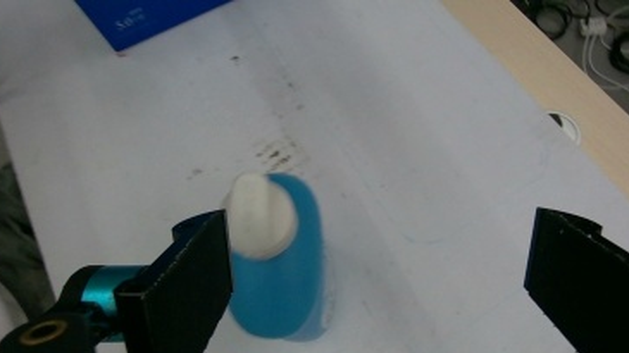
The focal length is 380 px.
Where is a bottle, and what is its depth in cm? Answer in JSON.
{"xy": [280, 309], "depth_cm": 17.8}
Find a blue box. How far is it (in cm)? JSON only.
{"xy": [130, 21], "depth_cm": 41.1}
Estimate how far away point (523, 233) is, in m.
0.347
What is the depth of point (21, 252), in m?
0.395
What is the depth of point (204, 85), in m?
0.416
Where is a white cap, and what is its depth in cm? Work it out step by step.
Location: (259, 205)
Opposite edges: (255, 174), (267, 258)
Apparent size = sqrt((267 - 255)^2 + (258 - 174)^2) = 85 px
Physical size: about 3.6 cm
Depth = focal length * physical size / apparent size = 380 * 3.6 / 85 = 16.1 cm
